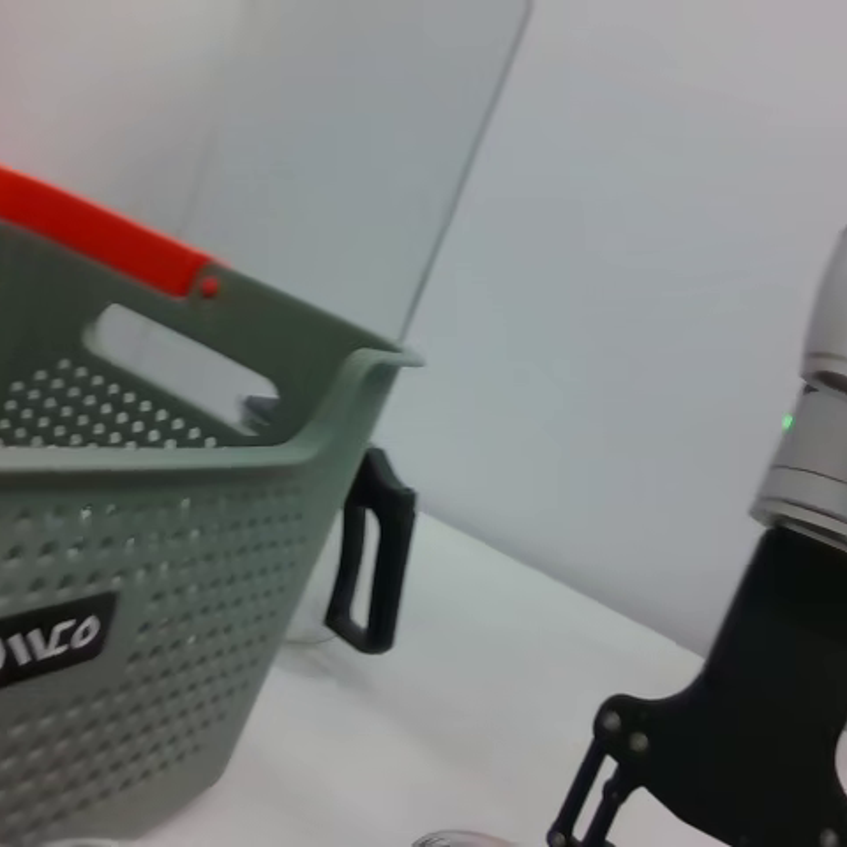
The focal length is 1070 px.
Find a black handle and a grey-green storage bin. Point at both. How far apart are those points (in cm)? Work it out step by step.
Black handle: at (378, 489), depth ≈ 56.6 cm
Grey-green storage bin: at (32, 609), depth ≈ 27.3 cm
Gap across the image ≈ 10.3 cm
Depth gap = 56.6 - 27.3 = 29.3 cm
Straight-line distance = √(gap across the image² + depth gap²) = √(10.3² + 29.3²) = 31.1 cm
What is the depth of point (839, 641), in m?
0.341
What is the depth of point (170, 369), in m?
0.720
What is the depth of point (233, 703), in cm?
39.9
